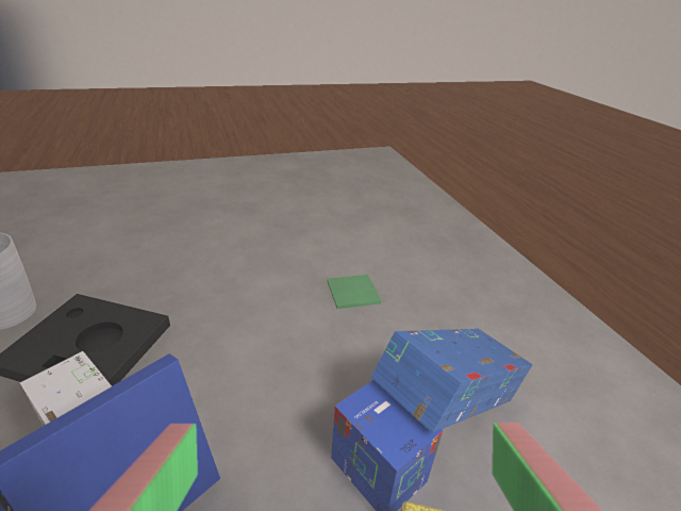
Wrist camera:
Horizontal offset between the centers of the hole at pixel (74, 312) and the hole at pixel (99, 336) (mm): 50
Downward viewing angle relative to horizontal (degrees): 34
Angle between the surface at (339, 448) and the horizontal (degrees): 90
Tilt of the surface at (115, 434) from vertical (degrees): 15
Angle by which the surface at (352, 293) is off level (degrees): 0
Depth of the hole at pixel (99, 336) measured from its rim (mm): 8
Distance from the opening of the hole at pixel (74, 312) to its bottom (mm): 4
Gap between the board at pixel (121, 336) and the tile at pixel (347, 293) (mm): 174
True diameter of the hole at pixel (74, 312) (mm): 15
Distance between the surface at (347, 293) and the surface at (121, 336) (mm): 234
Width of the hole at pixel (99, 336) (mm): 40
